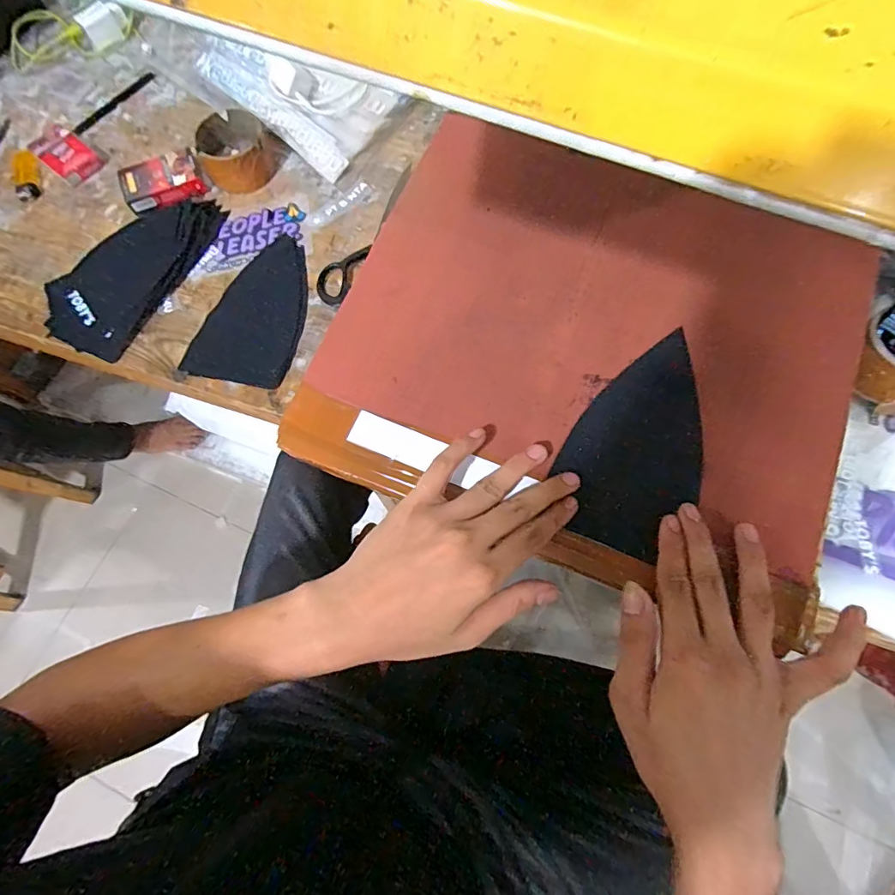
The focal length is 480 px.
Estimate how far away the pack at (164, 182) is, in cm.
59.2
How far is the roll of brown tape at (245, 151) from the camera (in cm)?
59.6
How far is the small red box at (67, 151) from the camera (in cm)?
61.4
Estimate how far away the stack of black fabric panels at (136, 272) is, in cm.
57.1
